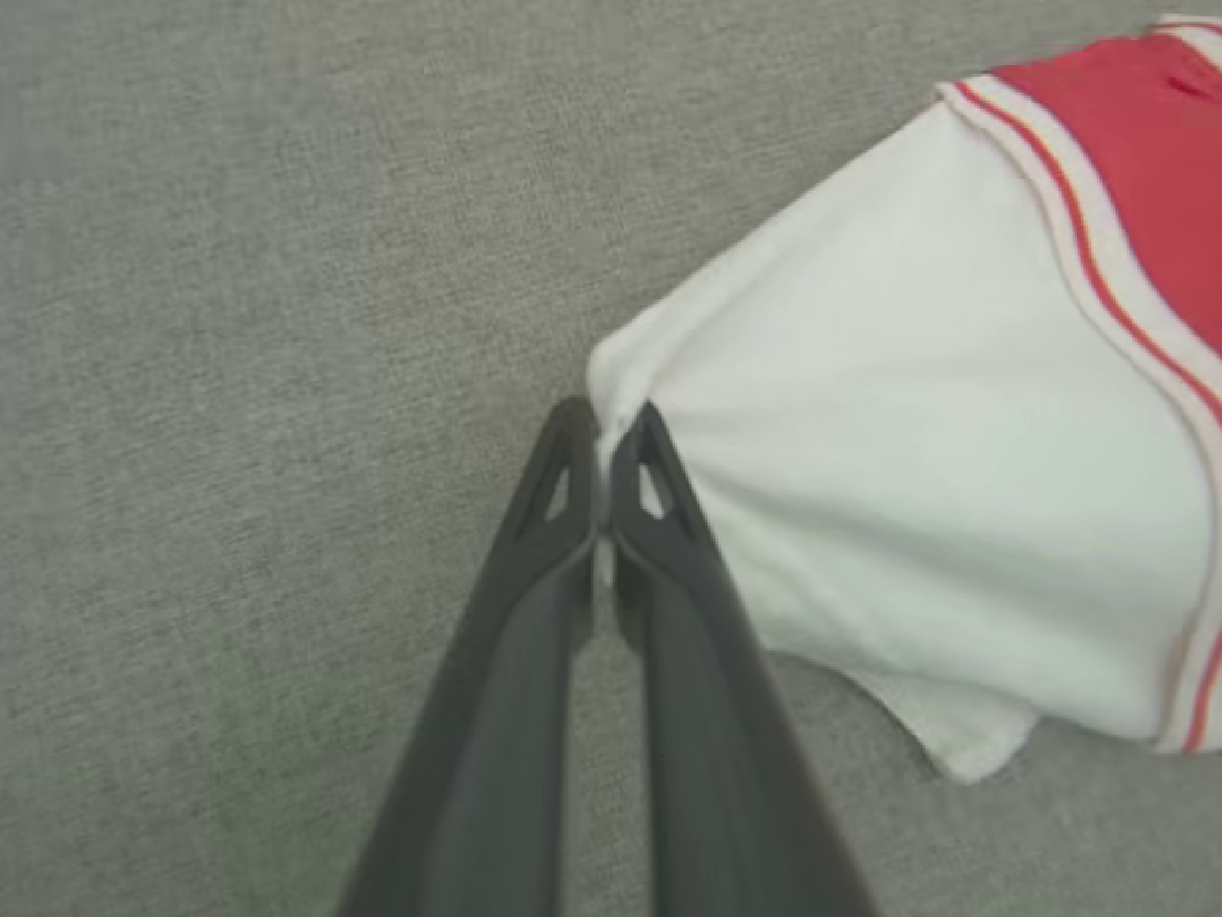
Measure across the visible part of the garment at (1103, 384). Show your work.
Actual span ~ 16.4 cm
Endpoints: (1078, 52), (1131, 736)
Span in pixels = sqrt((1131 - 1078)**2 + (736 - 52)**2) = 686 px
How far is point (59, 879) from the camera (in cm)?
13.6
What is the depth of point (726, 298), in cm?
14.9
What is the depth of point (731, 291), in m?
0.15
